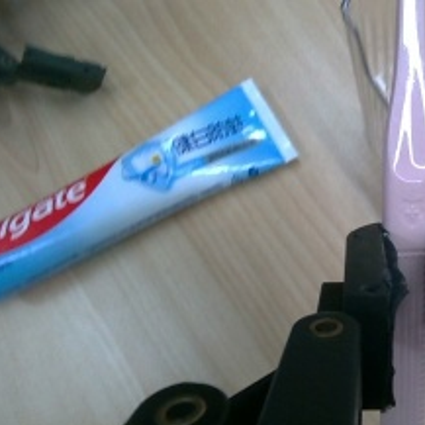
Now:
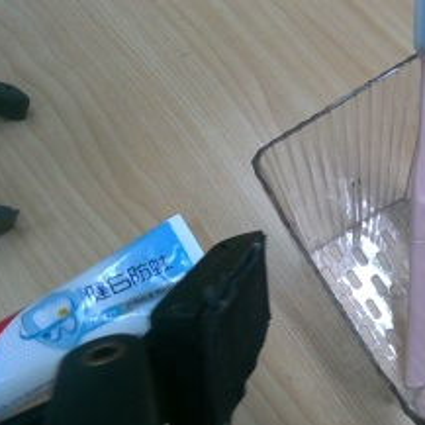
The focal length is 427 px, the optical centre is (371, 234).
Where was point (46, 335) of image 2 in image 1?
[143, 178]
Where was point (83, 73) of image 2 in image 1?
out of view
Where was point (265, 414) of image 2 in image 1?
[329, 260]
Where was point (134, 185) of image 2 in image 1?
[205, 51]
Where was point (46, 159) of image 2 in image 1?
[122, 23]
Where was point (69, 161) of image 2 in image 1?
[144, 26]
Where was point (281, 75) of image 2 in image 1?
out of view
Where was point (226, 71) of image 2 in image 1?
out of view
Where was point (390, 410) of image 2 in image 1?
out of view
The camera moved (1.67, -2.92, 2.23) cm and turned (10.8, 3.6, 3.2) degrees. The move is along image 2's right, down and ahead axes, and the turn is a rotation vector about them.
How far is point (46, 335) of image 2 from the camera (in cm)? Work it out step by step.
Match in image 1: (143, 178)
Lens distortion: too large to triangulate
Estimated depth ≈ 20.4 cm
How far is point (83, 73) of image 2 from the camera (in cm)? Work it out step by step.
Match in image 1: out of view, so can't triangulate
Estimated depth ≈ 29.7 cm
